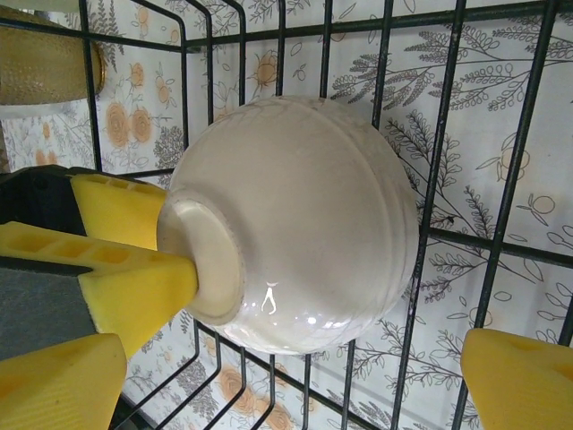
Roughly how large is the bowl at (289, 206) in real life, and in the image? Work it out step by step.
Real size ≈ 9.4 cm
Edge pixels: (234, 111), (344, 342)
Size in the image = √((344 − 234)² + (342 − 111)²) = 256 px
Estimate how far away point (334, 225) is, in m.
0.109
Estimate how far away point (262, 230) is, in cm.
10.9
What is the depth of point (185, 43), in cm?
23.1
